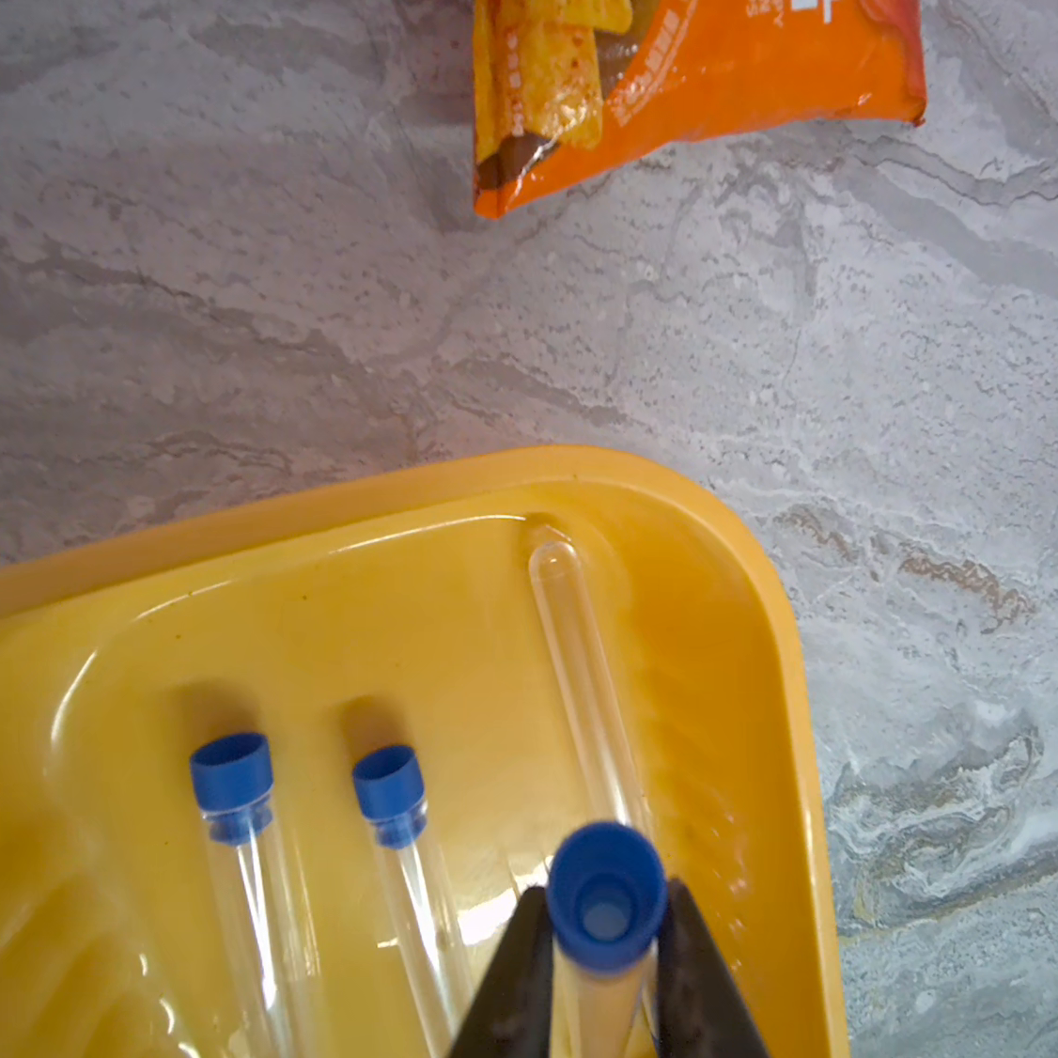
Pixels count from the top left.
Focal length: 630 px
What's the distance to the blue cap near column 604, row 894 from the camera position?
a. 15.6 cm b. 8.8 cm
b
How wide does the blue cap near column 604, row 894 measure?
1.6 cm.
